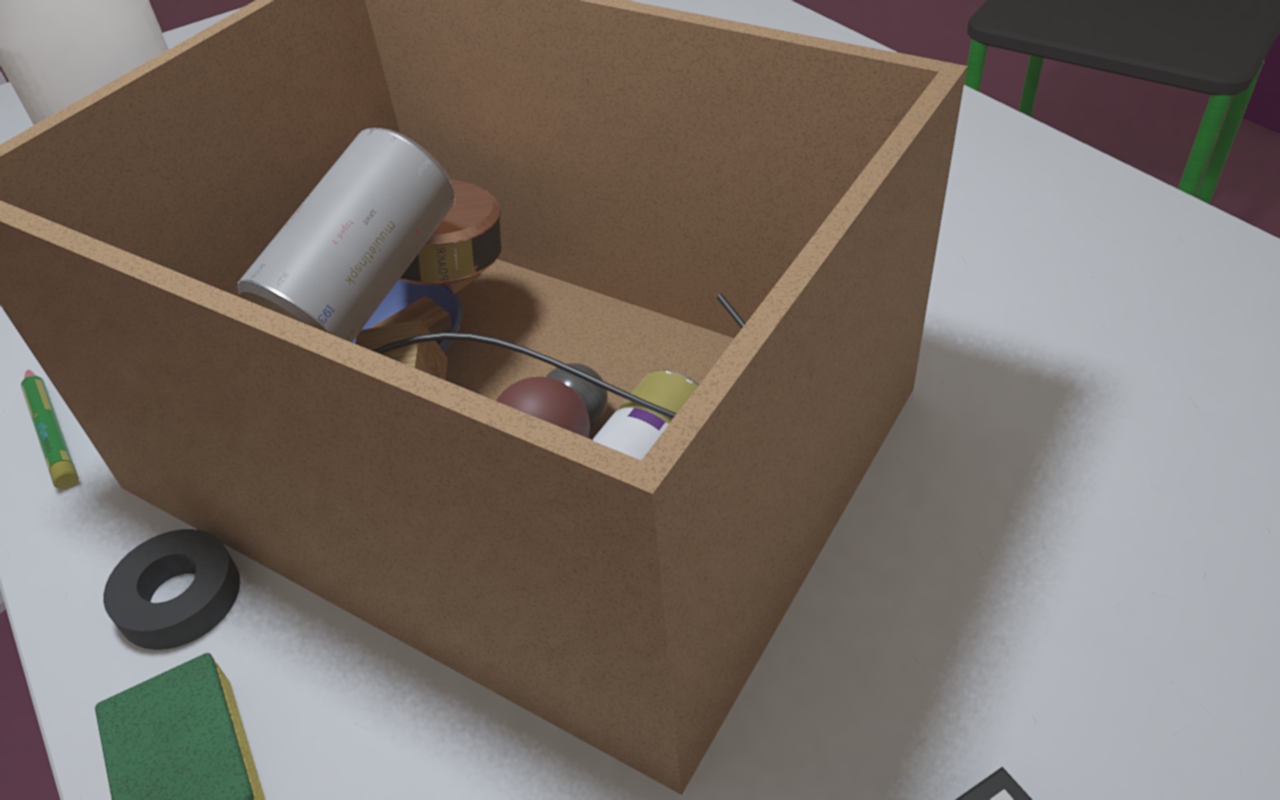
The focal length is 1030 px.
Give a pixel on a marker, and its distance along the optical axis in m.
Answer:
(49, 432), 0.660 m

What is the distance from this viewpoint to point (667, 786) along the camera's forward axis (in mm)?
481

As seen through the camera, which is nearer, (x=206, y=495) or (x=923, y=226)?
(x=923, y=226)

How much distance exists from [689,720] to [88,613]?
0.354 m

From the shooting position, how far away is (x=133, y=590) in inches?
22.08

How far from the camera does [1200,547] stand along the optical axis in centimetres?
55.5

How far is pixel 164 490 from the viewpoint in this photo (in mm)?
596

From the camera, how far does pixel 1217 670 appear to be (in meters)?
0.504

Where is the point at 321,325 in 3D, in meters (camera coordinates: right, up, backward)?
(-0.167, 0.039, -0.539)

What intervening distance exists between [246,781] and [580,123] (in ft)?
1.348

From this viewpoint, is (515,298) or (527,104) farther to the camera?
(515,298)

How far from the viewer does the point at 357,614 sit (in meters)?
0.558

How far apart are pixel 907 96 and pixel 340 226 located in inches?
11.83

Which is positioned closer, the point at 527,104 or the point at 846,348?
the point at 846,348

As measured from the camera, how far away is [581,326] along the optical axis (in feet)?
2.341

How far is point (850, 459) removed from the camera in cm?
55.8

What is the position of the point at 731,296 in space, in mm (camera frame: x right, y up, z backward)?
(59, 67, -669)

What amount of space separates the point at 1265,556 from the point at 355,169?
1.744 feet
